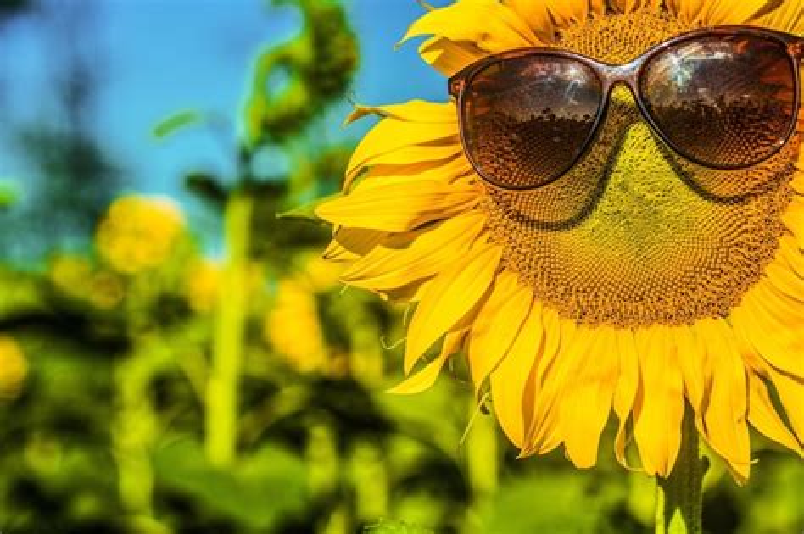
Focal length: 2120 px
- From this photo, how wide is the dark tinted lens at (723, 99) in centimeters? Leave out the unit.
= 5.9
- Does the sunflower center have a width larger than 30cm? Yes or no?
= no
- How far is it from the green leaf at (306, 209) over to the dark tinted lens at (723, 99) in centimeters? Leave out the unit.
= 17.1
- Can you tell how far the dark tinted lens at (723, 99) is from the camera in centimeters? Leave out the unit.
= 82.4
